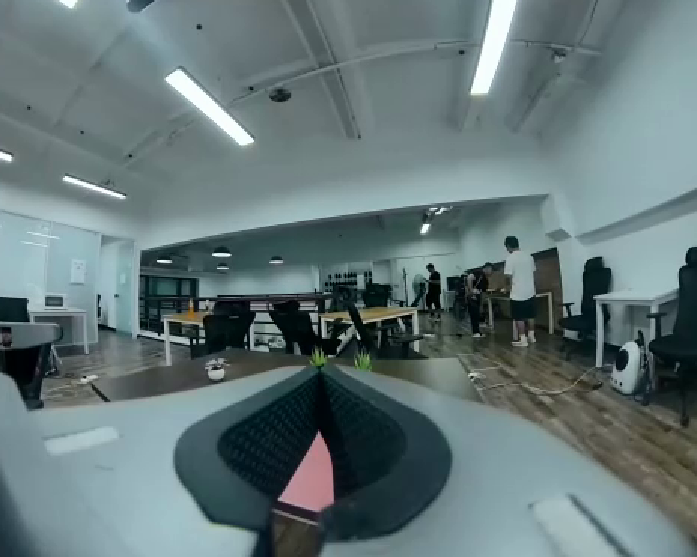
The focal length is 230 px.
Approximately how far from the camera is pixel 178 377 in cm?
72.0

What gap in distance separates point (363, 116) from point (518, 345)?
3.988m

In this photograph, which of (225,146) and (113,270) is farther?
(113,270)

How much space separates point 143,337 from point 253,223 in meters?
3.768

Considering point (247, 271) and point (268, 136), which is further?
point (247, 271)

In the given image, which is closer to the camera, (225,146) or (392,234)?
(225,146)

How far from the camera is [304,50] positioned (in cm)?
156.8

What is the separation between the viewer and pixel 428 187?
2.792 meters

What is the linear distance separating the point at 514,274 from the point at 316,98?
373.0 centimetres

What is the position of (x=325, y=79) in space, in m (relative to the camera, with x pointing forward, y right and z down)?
(1.900, -0.196, -2.162)

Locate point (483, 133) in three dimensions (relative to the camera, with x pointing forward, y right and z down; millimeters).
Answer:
(2626, 2001, -2005)

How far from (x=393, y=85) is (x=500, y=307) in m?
5.076

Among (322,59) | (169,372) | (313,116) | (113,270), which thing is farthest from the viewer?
(113,270)

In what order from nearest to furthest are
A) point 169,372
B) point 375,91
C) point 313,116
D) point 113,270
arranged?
point 169,372
point 375,91
point 313,116
point 113,270

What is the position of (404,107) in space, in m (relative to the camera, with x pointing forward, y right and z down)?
(2.485, 0.796, -2.233)

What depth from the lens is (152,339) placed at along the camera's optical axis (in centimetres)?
377.0

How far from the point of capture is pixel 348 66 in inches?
67.55

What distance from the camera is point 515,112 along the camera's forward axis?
222.0cm

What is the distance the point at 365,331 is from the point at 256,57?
288.1 centimetres

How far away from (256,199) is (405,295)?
141.50 inches

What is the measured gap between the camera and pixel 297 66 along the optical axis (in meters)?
1.759

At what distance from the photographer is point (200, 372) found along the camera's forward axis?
2.629ft

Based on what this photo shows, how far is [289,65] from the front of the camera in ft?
5.662
